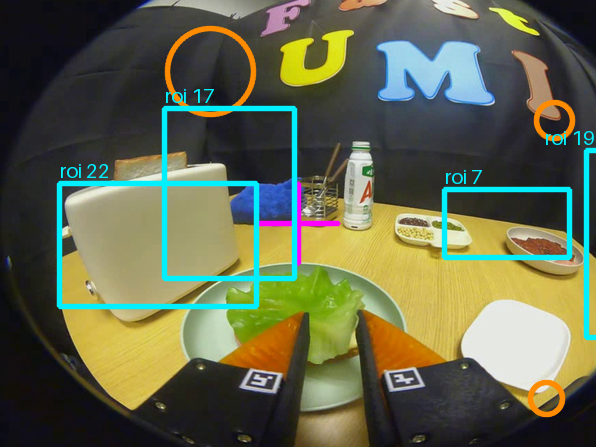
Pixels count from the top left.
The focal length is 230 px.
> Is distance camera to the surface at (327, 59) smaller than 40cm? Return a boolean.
False
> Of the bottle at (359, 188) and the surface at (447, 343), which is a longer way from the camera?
the bottle at (359, 188)
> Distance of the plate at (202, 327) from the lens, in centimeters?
18.5cm from the camera.
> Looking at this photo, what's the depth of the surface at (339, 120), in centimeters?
I'd say 64.5cm.
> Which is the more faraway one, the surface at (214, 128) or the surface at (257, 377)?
The surface at (214, 128) is the farther one.
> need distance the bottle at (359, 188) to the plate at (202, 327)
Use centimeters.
Looks like 38.5cm.
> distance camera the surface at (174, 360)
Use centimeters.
About 15.3cm.
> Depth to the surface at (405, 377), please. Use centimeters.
About 5.5cm.
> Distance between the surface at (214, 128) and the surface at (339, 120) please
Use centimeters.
Somewhere around 63.1cm.
